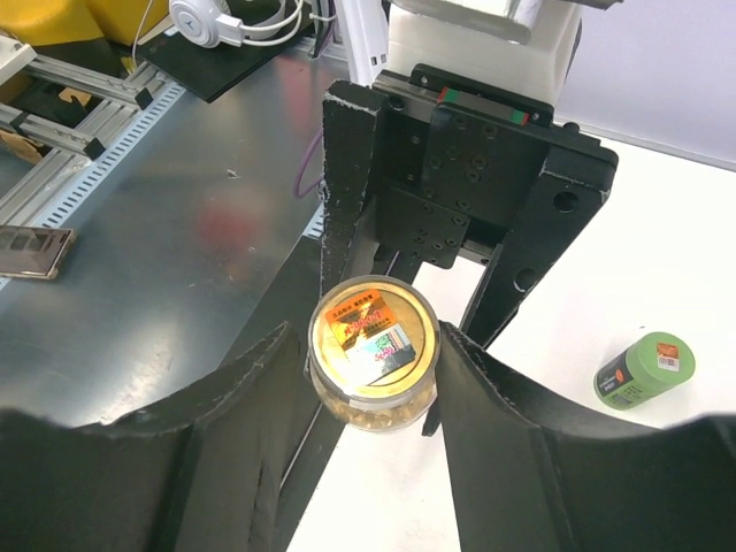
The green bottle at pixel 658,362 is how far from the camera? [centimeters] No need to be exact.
Looking through the camera, the green bottle at pixel 658,362 is about 40 centimeters away.
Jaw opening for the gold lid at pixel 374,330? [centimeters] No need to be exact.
The gold lid at pixel 374,330 is roughly 4 centimeters across.
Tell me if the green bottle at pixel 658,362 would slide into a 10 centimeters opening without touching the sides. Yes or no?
Yes
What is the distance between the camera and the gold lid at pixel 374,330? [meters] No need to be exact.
The depth of the gold lid at pixel 374,330 is 0.13 meters.
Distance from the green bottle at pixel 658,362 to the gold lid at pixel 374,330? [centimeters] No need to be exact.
Measured point to point, the gold lid at pixel 374,330 and the green bottle at pixel 658,362 are 37 centimeters apart.
